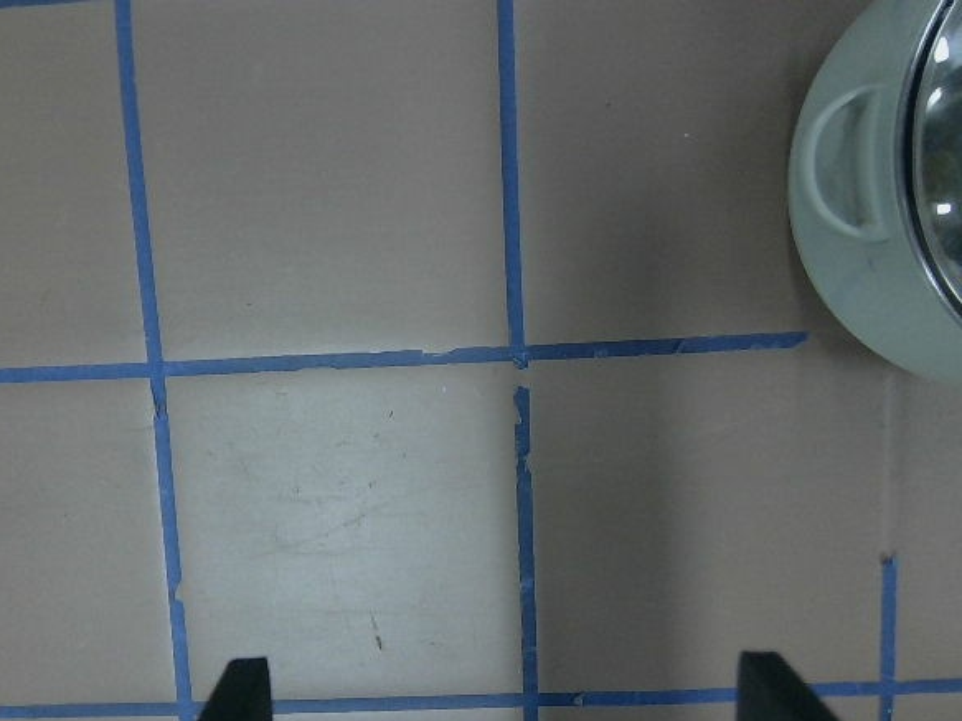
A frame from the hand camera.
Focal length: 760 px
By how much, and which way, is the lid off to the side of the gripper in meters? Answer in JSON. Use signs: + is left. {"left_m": -0.222}
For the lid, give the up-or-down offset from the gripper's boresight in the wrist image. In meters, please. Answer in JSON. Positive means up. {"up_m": 0.177}
